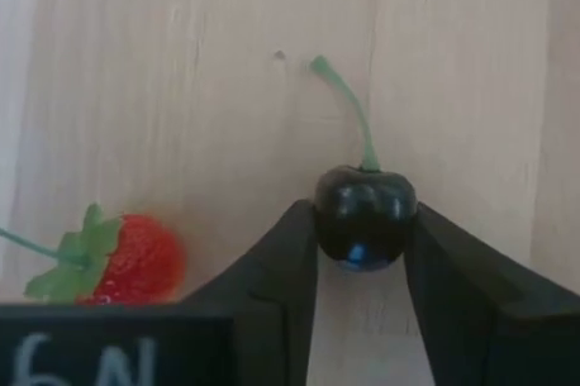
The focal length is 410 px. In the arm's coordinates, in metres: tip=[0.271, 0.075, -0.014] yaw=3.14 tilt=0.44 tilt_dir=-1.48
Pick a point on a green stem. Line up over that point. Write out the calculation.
Green stem: pixel (369, 153)
Spot straight below the gripper: (364, 225)
Gap right in the image ≈ 0.002 m
Gap up in the image ≈ 0.018 m
Image right, in the arm's axes = (cos(yaw), sin(yaw)) = (cos(3.14), sin(3.14)) = (-1.000, 0.002)
Image up, in the arm's axes = (-sin(yaw), cos(yaw)) = (-0.002, -1.000)
Move = gap right × image right + gap up × image up = 0.002 × (-1.000, 0.002) + 0.018 × (-0.002, -1.000) = (-0.002, -0.018) m
Goal = tip + move = (0.271, 0.075) + (-0.002, -0.018) = (0.269, 0.057) m
Length of the move = √((-0.002)² + (-0.018)²) = 0.018 m
Lined up before moving (within 0.02 m)? 0.018 < 0.02, so yes
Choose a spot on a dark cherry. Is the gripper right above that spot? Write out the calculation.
Dark cherry: pixel (362, 215)
Spot straight below the gripper: (364, 225)
Gap right in the image ≈ -0.001 m
Gap up in the image ≈ 0.003 m
Image right, in the arm's axes = (cos(yaw), sin(yaw)) = (cos(3.14), sin(3.14)) = (-1.000, 0.002)
Image up, in the arm's axes = (-sin(yaw), cos(yaw)) = (-0.002, -1.000)
Move = gap right × image right + gap up × image up = -0.001 × (-1.000, 0.002) + 0.003 × (-0.002, -1.000) = (0.001, -0.003) m
Goal = tip + move = (0.271, 0.075) + (0.001, -0.003) = (0.272, 0.072) m
Length of the move = √(0.001² + (-0.003)²) = 0.003 m
Lined up (within 0.02 m)? 0.003 < 0.02, so yes
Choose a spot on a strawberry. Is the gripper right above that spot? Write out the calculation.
Strawberry: pixel (128, 261)
Spot straight below the gripper: (364, 225)
Gap right in the image ≈ -0.053 m
Gap up in the image ≈ -0.007 m
Image right, in the arm's axes = (cos(yaw), sin(yaw)) = (cos(3.14), sin(3.14)) = (-1.000, 0.002)
Image up, in the arm's axes = (-sin(yaw), cos(yaw)) = (-0.002, -1.000)
Move = gap right × image right + gap up × image up = -0.053 × (-1.000, 0.002) + (-0.007) × (-0.002, -1.000) = (0.053, 0.007) m
Goal = tip + move = (0.271, 0.075) + (0.053, 0.007) = (0.324, 0.082) m
Length of the move = √(0.053² + 0.007²) = 0.053 m
Lined up (within 0.02 m)? 0.053 ≥ 0.02, so no
